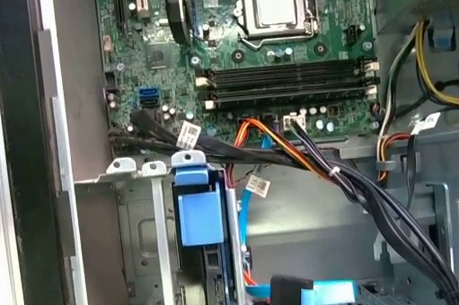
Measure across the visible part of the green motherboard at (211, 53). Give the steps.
Real size ≈ 24.5 cm
Edge pixels: (102, 53), (374, 53)
Size in pixels = 374 − 102 = 272 px
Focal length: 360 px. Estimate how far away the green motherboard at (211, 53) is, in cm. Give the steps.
Distance from the camera = focal length × real size / size in pixels = 360 × 24.5 / 272 = 32.4 cm
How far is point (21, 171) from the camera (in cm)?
16.1
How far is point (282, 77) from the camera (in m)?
0.315
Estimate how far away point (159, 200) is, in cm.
18.3
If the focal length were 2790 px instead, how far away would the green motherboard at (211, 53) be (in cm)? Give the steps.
Distance from the camera = focal length × real size / size in pixels = 2790 × 24.5 / 272 = 251.3 cm
